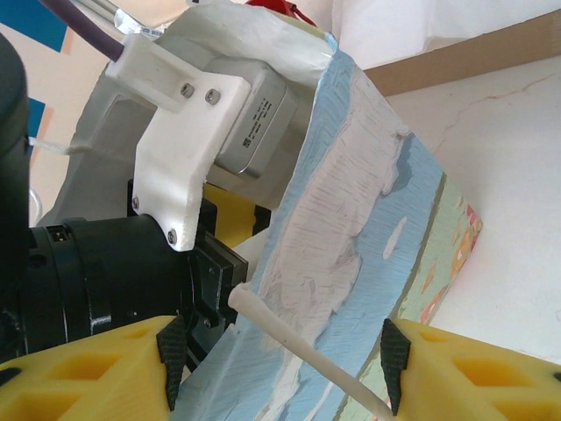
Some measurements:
Prompt: Which is further off, the surface at 135,184 or the surface at 549,272?
Response: The surface at 549,272.

Prompt: how far the surface at 135,184 from the surface at 391,386
Response: Roughly 13.3 cm.

Prompt: Let me know the depth of the surface at 523,244.
Response: Roughly 26.6 cm.

